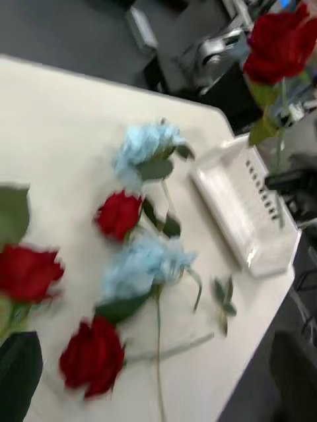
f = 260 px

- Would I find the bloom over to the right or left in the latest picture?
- left
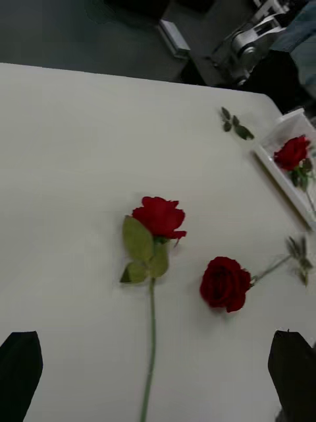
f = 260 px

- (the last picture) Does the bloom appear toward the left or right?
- right
